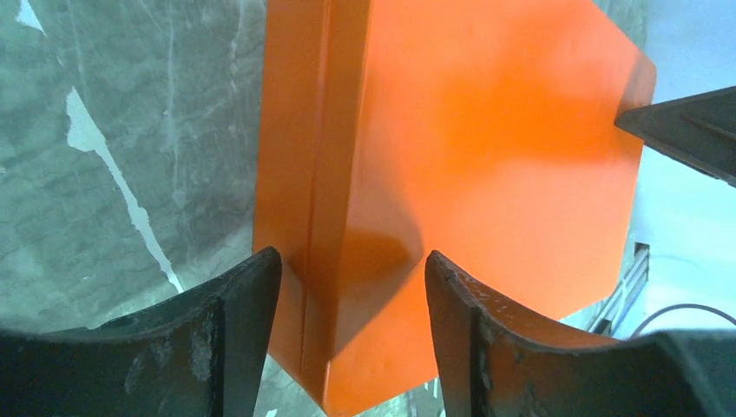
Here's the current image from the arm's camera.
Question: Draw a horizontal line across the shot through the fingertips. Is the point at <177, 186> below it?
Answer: No.

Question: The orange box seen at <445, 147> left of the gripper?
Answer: No

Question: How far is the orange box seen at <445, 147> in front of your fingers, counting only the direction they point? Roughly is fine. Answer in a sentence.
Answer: The remaining forward travel before the fingers are even with the orange box seen at <445, 147> is 4 cm.

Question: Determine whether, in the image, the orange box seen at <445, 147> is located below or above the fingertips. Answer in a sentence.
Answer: The orange box seen at <445, 147> appears above the fingertips in the image.

